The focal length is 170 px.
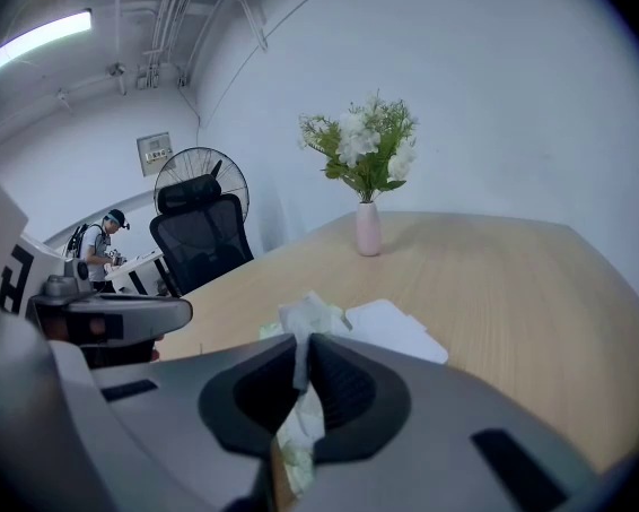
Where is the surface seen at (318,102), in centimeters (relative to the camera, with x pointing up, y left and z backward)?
(82.8, -0.4, -73.0)

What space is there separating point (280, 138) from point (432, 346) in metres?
1.317

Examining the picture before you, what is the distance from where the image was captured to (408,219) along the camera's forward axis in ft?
1.946

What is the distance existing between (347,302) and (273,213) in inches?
52.17

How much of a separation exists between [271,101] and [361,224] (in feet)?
4.004

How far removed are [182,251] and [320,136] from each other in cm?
89.5

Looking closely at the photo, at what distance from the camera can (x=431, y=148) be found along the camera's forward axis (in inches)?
21.12

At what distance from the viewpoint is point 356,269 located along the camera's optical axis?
0.358 m

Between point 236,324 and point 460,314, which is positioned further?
point 236,324

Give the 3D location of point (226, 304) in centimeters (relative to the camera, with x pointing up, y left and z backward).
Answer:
(-10.2, 19.4, -32.2)

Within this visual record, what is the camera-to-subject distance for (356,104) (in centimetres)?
63.0

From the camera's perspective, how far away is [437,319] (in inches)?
7.76

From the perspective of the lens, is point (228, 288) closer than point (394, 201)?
Yes

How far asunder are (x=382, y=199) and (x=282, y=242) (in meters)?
1.002

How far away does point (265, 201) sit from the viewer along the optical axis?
1.444 metres

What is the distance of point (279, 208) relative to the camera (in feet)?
4.453

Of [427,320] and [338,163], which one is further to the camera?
[338,163]

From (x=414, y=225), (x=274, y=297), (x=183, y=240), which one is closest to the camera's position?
(x=274, y=297)

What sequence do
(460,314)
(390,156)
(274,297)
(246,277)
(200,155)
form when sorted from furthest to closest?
(200,155) → (246,277) → (274,297) → (390,156) → (460,314)

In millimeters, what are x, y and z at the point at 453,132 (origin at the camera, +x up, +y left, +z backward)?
(452, -501, -456)

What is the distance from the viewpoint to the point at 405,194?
0.692 meters

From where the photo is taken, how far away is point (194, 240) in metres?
0.800

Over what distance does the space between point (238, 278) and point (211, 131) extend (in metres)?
2.318
